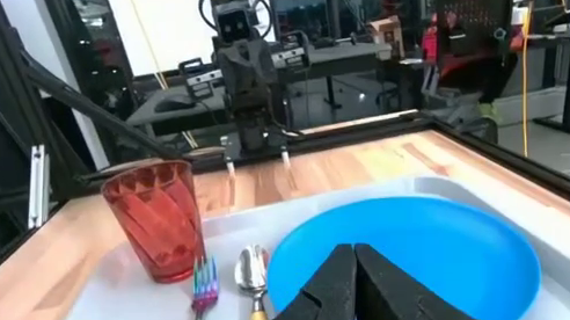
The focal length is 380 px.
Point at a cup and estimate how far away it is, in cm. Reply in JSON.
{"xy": [147, 193], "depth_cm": 34.5}
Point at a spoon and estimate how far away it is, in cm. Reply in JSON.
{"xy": [250, 269], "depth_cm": 37.1}
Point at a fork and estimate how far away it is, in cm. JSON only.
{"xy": [204, 268], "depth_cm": 40.1}
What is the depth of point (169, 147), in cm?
70.4
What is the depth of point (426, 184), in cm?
50.6
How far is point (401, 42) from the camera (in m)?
2.53
